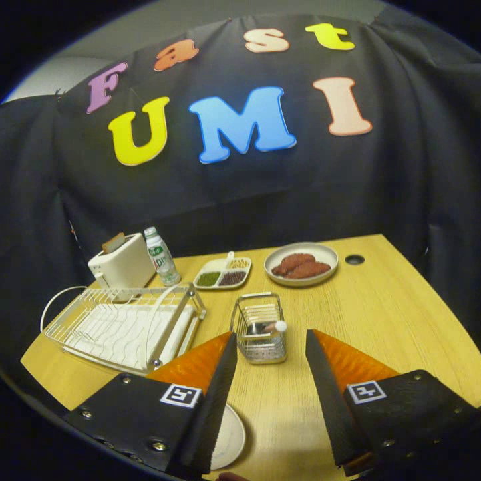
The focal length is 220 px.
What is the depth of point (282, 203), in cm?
76.3
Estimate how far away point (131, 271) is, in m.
0.551
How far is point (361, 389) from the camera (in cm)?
6.4
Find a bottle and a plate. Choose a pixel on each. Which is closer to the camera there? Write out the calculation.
Bottle: at (157, 249), depth ≈ 55.3 cm
Plate: at (324, 254), depth ≈ 61.1 cm
Depths: 55.3 < 61.1
Closer to the camera: bottle
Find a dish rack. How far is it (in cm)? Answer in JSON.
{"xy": [125, 328], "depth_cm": 40.5}
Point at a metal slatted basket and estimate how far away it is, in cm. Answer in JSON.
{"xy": [258, 325], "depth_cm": 35.8}
